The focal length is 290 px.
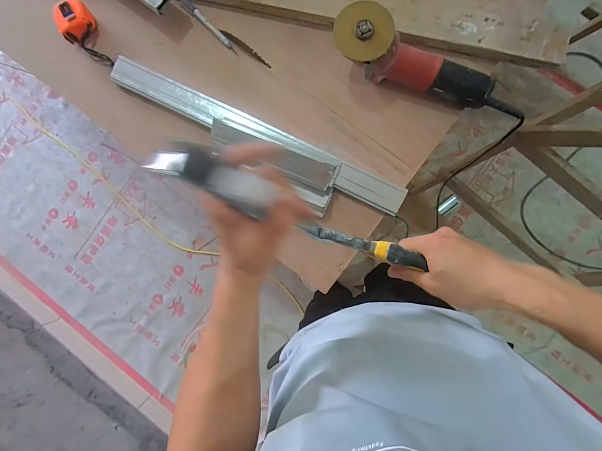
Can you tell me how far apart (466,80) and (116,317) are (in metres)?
1.60

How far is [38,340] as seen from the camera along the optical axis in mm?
1225

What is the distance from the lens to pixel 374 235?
1.27 m

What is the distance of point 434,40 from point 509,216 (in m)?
0.99

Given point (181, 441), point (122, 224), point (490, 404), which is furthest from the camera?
point (122, 224)

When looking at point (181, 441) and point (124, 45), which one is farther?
point (124, 45)

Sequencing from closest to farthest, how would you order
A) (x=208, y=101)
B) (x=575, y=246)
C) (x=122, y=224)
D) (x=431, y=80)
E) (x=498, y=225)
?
(x=431, y=80) < (x=208, y=101) < (x=498, y=225) < (x=575, y=246) < (x=122, y=224)

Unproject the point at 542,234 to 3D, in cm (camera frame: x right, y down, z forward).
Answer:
(99.3, 3.8, 119.4)

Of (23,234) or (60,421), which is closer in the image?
(60,421)

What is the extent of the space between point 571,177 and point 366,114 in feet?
1.73

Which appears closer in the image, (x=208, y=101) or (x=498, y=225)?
(x=208, y=101)

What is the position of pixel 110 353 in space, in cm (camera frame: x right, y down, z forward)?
(-88.2, 59.1, 133.4)

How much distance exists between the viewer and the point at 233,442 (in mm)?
278

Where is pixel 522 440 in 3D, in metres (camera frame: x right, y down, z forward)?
(0.153, 0.149, 0.201)

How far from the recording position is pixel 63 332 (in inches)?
52.50

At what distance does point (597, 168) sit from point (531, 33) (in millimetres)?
1004

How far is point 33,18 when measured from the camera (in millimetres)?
599

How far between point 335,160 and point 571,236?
4.053ft

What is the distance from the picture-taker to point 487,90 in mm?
472

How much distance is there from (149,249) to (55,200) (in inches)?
21.83

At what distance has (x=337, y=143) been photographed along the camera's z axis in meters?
0.55

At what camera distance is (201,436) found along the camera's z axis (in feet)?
0.87

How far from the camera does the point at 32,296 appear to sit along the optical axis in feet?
4.51
